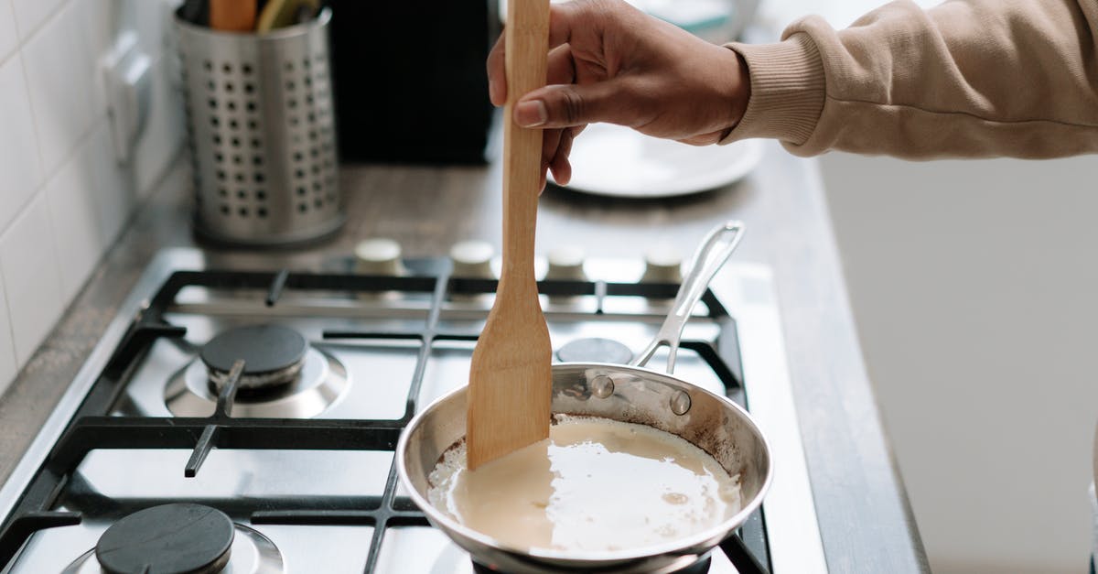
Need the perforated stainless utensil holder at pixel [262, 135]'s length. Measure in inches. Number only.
6.7
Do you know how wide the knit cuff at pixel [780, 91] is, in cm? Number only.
6.9
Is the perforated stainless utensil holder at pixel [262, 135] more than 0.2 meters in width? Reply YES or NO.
NO.
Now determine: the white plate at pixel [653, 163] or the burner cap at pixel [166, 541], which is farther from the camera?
white plate
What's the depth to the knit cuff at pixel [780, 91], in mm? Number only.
1034
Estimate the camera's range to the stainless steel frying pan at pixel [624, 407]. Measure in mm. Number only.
1011
